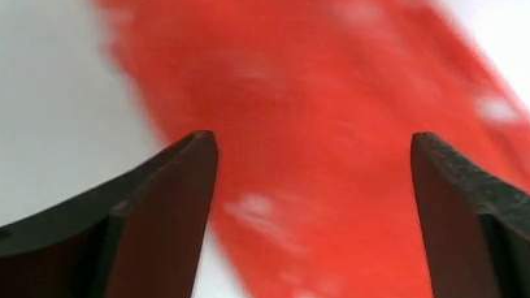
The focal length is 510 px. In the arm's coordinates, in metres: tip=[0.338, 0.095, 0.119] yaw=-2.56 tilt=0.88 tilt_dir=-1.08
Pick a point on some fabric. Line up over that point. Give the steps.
Fabric: pixel (268, 26)
Going straight down, the gripper lands at: (296, 116)
Offset right in the picture ≈ -0.013 m
Offset up in the picture ≈ 0.043 m
Picture right, in the arm's axes = (cos(yaw), sin(yaw)) = (cos(-2.56), sin(-2.56)) = (-0.836, -0.549)
Picture up, in the arm's axes = (-sin(yaw), cos(yaw)) = (0.549, -0.836)
Move = offset right × picture right + offset up × picture up = -0.013 × (-0.836, -0.549) + 0.043 × (0.549, -0.836) = (0.034, -0.029) m
Goal = tip + move = (0.338, 0.095) + (0.034, -0.029) = (0.372, 0.066) m
Length of the move = √(0.034² + (-0.029)²) = 0.045 m
Lined up already (within 0.02 m)? 0.045 ≥ 0.02, so no
